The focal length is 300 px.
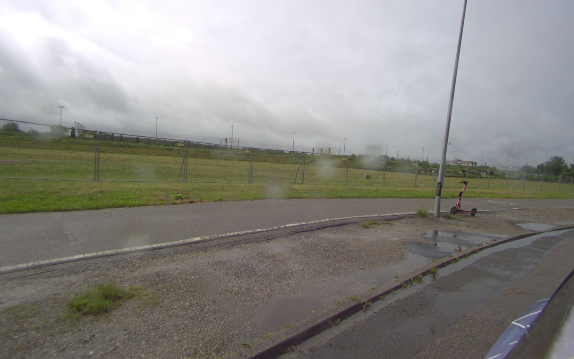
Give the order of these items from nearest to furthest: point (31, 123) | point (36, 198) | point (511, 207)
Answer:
point (36, 198) < point (31, 123) < point (511, 207)

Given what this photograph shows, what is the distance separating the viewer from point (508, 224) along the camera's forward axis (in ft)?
29.6

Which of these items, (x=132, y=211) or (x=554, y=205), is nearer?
(x=132, y=211)

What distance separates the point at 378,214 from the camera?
8679mm

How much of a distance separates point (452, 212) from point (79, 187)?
11616mm

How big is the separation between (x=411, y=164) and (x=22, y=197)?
72.9ft

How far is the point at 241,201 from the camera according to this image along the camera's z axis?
8576 millimetres

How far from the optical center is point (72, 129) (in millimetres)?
10681

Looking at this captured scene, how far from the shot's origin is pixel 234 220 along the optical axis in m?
6.38

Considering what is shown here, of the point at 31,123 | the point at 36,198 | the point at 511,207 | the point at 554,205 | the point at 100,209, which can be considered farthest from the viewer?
the point at 554,205

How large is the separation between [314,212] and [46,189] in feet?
23.5

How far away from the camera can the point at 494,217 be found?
10142mm

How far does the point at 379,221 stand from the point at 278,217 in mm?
2875

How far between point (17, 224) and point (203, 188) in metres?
5.87

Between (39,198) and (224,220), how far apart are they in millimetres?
4464

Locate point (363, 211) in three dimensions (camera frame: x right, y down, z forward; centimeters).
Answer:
(243, 103, 893)

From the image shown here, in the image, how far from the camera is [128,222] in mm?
5520

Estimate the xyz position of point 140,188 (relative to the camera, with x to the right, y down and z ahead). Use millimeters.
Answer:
(-4369, 356, 9121)

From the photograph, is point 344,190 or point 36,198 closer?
point 36,198

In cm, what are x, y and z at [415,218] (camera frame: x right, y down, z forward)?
(398, 123, 890)

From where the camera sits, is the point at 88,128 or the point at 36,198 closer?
the point at 36,198

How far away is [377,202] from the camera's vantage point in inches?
430

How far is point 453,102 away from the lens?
32.1 feet
